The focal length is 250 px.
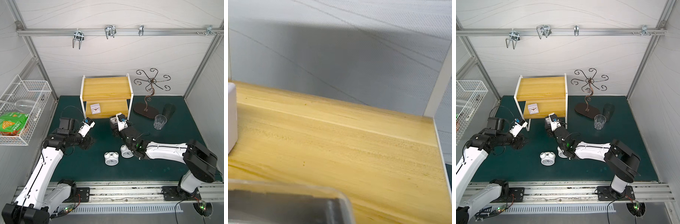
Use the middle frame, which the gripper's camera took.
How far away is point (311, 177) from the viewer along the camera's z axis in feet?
0.719

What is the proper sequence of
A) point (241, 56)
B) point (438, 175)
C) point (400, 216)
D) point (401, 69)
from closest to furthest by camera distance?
point (400, 216), point (438, 175), point (401, 69), point (241, 56)

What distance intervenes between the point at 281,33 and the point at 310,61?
8.0cm

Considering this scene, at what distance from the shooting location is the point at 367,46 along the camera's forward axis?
495 millimetres

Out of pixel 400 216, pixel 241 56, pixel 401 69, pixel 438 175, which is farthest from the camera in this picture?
pixel 241 56

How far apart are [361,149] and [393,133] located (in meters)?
0.053

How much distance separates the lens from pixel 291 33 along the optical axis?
1.654 feet

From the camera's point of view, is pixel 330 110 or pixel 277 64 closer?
pixel 330 110

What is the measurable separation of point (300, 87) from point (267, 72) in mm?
82

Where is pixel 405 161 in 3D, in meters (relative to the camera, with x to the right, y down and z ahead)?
(0.056, 0.044, 0.264)

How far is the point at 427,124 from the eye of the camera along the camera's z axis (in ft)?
1.083

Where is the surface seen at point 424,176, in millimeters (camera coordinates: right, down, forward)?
(69, 53, 251)

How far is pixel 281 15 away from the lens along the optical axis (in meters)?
0.492

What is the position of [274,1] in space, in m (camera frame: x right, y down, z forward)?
(-0.129, -0.202, 0.483)

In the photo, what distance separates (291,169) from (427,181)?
0.116 meters

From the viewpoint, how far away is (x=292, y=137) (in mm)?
262

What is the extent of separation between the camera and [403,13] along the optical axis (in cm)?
46.5

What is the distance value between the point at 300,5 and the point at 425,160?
13.66 inches

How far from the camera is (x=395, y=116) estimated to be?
33.5cm

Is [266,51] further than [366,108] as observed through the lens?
Yes

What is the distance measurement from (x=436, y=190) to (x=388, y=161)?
1.65 inches

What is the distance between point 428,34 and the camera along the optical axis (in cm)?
47.4

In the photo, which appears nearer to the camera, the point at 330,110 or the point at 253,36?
the point at 330,110
